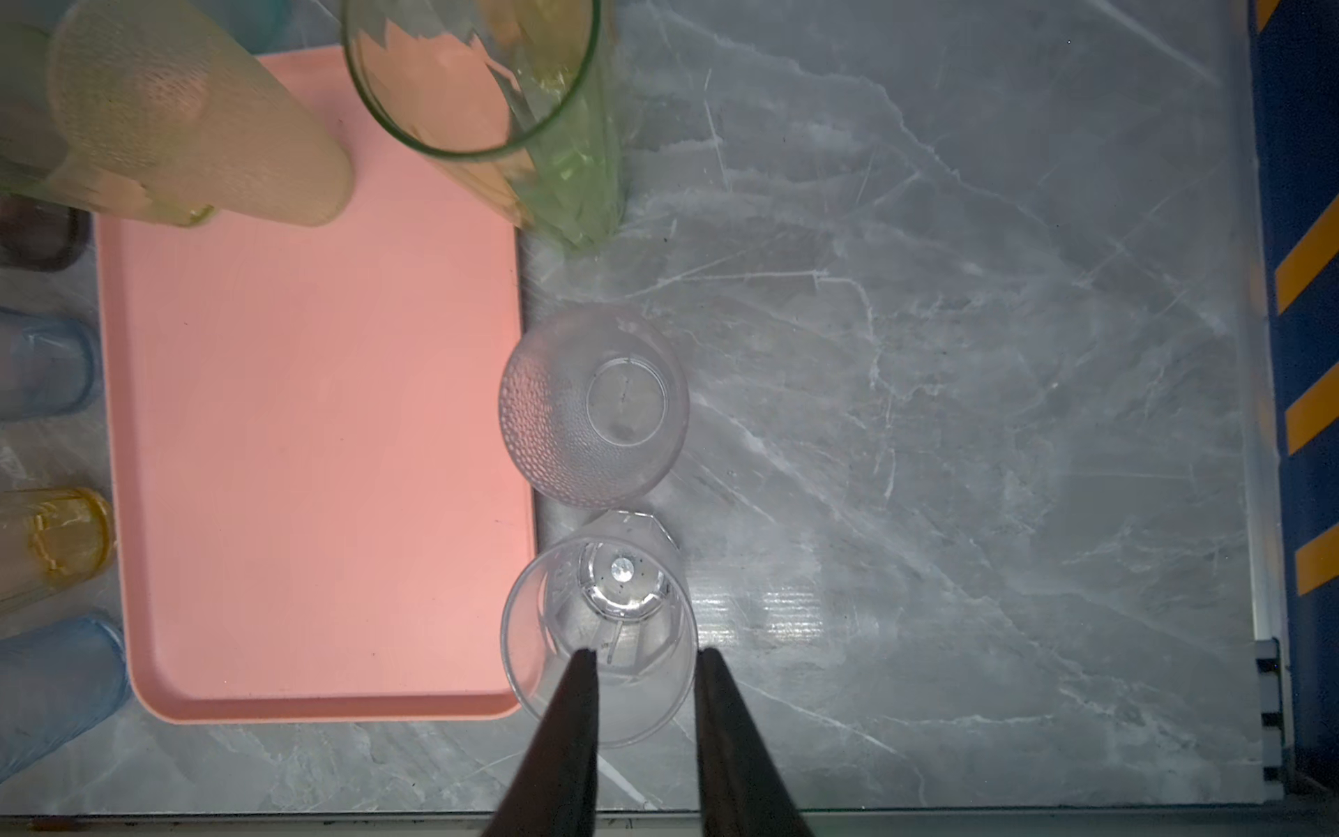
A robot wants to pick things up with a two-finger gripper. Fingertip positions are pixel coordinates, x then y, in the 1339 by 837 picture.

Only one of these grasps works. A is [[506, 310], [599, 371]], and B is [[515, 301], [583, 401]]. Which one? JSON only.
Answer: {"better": "A", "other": "blocked"}

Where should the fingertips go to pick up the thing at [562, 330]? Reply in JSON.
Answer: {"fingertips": [[607, 449], [608, 521]]}

